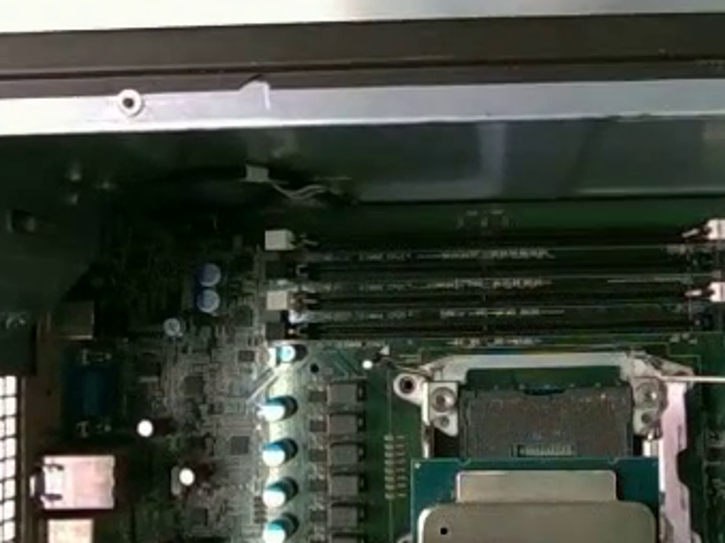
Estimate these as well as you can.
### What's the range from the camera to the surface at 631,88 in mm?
Close to 144 millimeters.

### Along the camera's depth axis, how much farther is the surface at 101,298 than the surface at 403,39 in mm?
My estimate is 152 millimeters.

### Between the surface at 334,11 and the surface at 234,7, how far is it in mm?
Somewhere around 39 millimeters.

